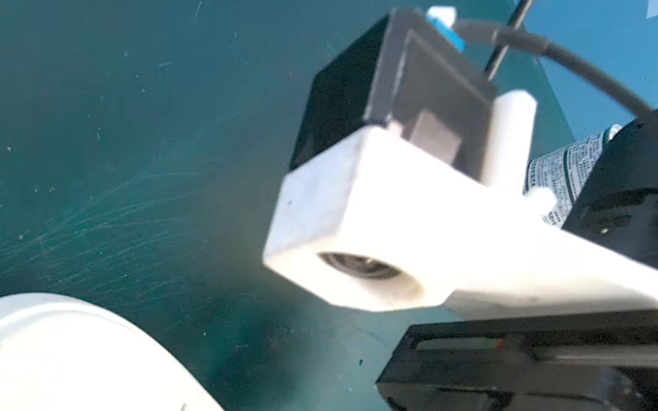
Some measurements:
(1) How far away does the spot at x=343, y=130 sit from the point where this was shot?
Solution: About 91 mm
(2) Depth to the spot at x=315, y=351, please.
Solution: About 212 mm
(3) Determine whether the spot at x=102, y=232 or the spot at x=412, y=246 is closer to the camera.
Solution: The spot at x=412, y=246
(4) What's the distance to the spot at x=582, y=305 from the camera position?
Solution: About 119 mm
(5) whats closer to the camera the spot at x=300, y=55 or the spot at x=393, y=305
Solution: The spot at x=393, y=305
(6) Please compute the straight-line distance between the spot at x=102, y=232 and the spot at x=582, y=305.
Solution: About 146 mm
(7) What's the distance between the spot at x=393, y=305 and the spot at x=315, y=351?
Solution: About 120 mm
